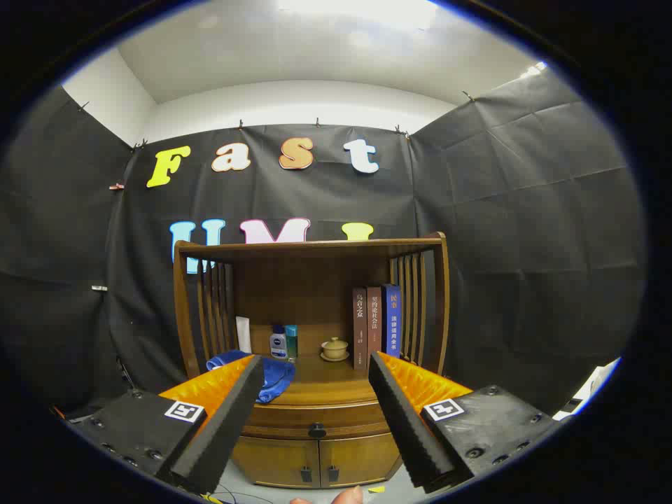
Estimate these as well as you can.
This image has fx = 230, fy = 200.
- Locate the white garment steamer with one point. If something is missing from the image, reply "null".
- null
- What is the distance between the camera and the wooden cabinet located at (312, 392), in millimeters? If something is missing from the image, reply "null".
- 437 mm
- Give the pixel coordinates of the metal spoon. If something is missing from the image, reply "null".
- null
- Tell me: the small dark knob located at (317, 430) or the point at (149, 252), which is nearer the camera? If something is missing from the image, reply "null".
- the small dark knob located at (317, 430)
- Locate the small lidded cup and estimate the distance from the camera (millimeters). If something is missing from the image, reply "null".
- (334, 348), 627 mm
